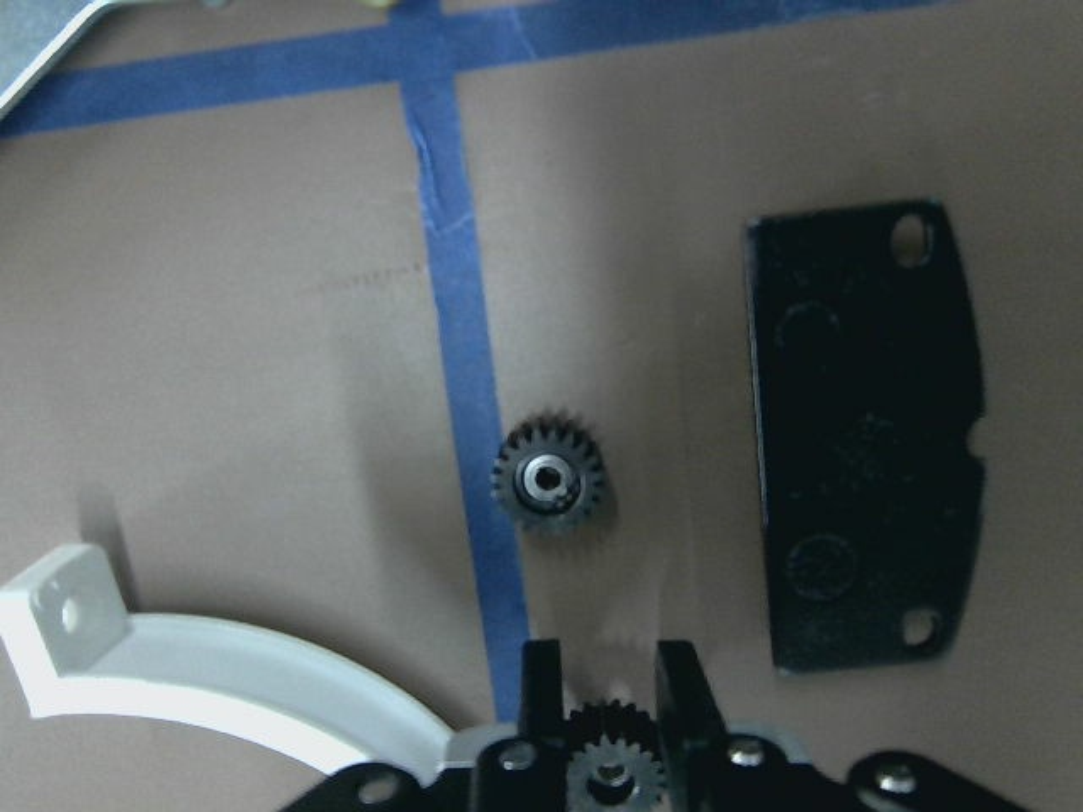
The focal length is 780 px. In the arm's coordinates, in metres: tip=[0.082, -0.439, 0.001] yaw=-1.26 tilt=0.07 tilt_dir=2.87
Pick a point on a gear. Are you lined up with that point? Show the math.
Gear: pixel (547, 469)
Spot straight below the gripper: (607, 690)
Gap right in the picture: about -0.011 m
Gap up in the picture: about 0.048 m
Picture right, in the arm's axes = (cos(yaw), sin(yaw)) = (cos(-1.26), sin(-1.26)) = (0.306, -0.952)
Picture up, in the arm's axes = (-sin(yaw), cos(yaw)) = (0.952, 0.306)
Move = gap right * picture right + gap up * picture up = -0.011 * (0.306, -0.952) + 0.048 * (0.952, 0.306) = (0.042, 0.025) m
Target = tip + move = (0.082, -0.439) + (0.042, 0.025) = (0.124, -0.414) m
Length of the move = sqrt(0.042^2 + 0.025^2) = 0.049 m
Lined up (within 0.02 m)? 0.049 >= 0.02, so no
